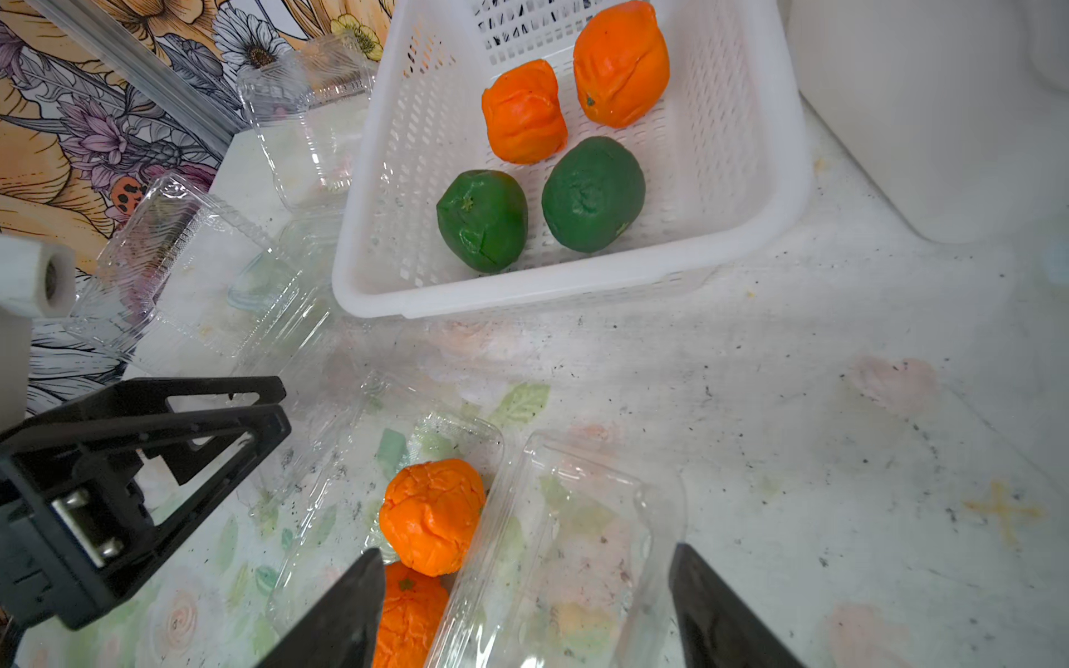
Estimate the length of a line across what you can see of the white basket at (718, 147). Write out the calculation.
True span ≈ 27.5 cm
Edges: (357, 158), (809, 158)
Span in pixels = 809 - 357 = 452 px
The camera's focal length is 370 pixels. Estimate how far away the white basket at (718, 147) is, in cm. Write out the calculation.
Depth = focal length * true span / span in pixels = 370 * 27.5 / 452 = 22.5 cm
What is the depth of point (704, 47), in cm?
25.7
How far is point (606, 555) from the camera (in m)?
0.23
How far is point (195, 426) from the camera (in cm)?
16.5
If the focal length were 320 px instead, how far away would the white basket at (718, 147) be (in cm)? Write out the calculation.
Depth = focal length * true span / span in pixels = 320 * 27.5 / 452 = 19.5 cm
